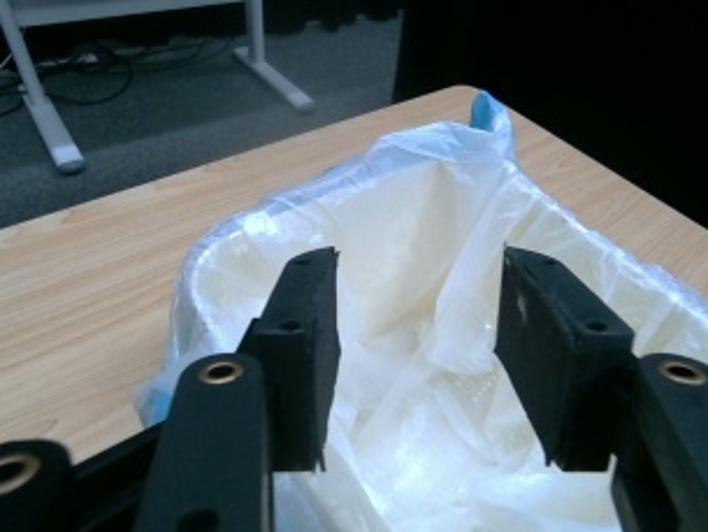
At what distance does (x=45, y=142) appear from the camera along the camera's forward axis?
1.360m

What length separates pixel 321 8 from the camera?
2.184 meters

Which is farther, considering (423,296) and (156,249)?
(156,249)

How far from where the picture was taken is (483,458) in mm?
276

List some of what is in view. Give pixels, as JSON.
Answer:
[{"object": "clear plastic liner", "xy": [423, 321]}]

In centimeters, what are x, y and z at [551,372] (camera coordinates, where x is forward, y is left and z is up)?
(8.0, -3.2, -1.7)

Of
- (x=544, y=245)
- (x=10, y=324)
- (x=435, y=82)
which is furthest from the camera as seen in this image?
(x=435, y=82)

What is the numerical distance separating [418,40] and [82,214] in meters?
1.183

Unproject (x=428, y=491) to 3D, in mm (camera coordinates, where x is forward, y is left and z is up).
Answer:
(264, -39, -119)

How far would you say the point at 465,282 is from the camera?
0.256 m

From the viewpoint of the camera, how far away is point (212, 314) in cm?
16.8

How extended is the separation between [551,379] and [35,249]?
0.384 metres

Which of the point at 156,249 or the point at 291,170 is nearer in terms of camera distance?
the point at 156,249

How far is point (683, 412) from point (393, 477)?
8.94 inches

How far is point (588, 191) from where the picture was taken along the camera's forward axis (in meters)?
0.487

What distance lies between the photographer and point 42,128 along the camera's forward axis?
54.51 inches

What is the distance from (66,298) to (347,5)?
2.259m

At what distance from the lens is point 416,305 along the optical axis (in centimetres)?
30.1
